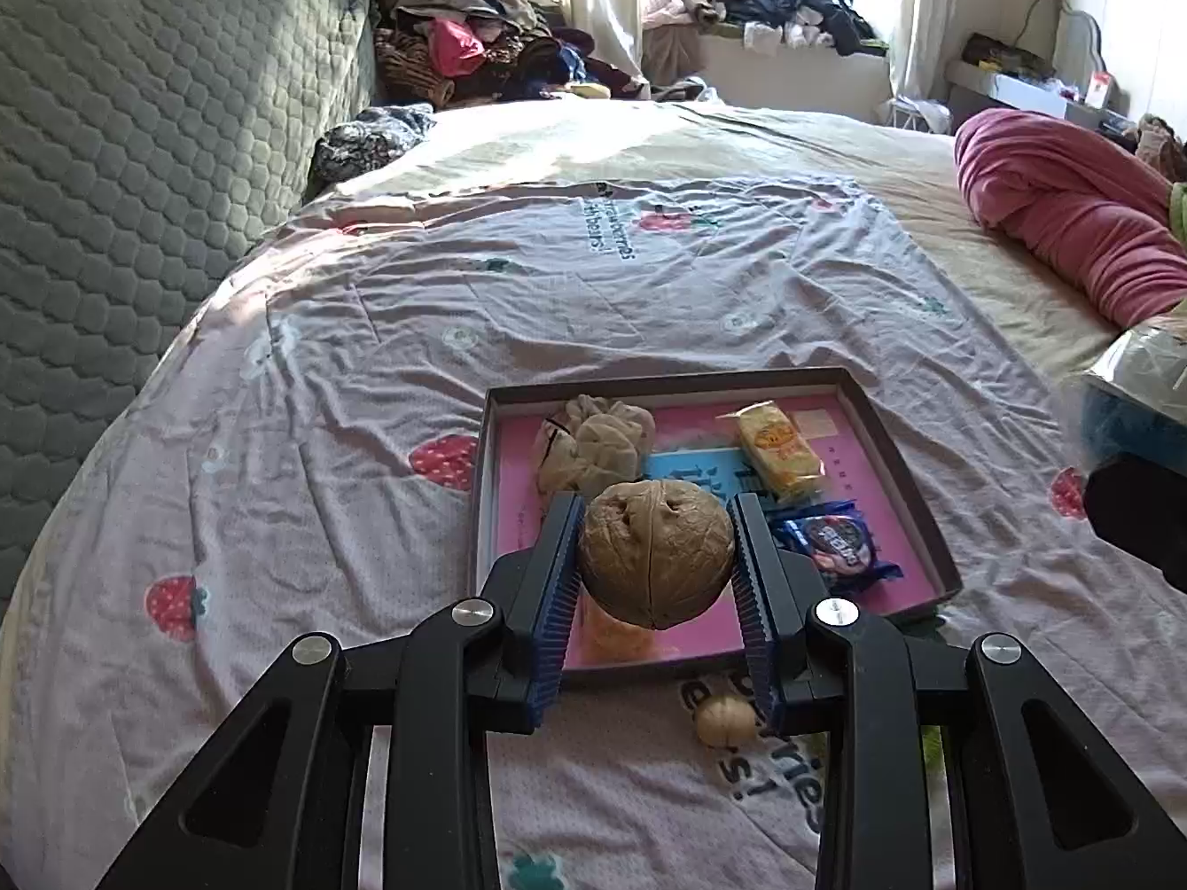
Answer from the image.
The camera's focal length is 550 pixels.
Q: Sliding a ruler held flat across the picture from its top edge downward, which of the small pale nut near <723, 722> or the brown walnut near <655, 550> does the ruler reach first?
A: the brown walnut
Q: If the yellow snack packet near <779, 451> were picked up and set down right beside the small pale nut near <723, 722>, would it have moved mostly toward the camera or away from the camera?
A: toward the camera
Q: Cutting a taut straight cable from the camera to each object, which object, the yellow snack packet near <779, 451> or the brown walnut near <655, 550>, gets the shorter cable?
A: the brown walnut
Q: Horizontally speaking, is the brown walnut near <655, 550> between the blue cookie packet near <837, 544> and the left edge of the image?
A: yes
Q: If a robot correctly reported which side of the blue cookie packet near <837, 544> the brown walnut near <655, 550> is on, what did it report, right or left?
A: left
